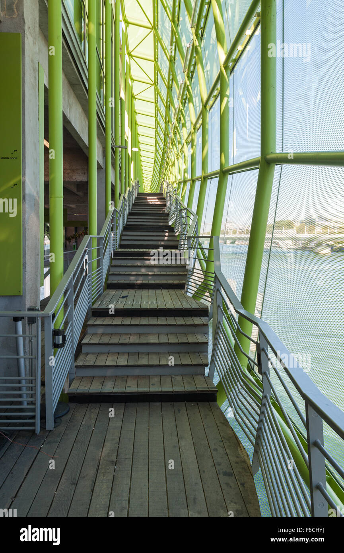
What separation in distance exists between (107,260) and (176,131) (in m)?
14.9

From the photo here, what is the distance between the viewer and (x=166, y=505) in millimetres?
2184

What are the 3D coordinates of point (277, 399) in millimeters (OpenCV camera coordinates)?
(616, 715, 2016)

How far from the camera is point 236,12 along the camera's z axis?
5.53 meters

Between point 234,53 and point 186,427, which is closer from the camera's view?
point 186,427

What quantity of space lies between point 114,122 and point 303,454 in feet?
34.0

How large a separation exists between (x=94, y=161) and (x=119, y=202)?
2304 mm

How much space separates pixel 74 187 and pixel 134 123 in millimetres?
14644

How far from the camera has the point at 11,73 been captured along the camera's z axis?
3.18 meters

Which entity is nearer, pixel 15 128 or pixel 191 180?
pixel 15 128

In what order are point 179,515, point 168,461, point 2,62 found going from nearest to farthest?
point 179,515, point 168,461, point 2,62

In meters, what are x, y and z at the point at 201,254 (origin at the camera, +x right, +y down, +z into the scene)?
(0.72, -0.54, 8.57)

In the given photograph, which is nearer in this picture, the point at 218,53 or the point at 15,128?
the point at 15,128

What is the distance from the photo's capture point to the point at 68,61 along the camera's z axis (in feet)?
19.7

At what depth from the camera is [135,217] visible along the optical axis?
1134cm

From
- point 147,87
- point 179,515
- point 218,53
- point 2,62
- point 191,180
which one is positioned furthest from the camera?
point 147,87

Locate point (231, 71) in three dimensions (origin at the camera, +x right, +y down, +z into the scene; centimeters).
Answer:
(107, -369, 623)

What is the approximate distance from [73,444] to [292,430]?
5.96ft

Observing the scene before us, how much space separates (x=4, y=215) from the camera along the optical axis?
10.6 ft

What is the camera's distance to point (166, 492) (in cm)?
229

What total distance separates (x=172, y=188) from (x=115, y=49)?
469cm

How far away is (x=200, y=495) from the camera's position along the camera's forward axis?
89.0 inches

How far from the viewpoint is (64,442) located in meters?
2.81
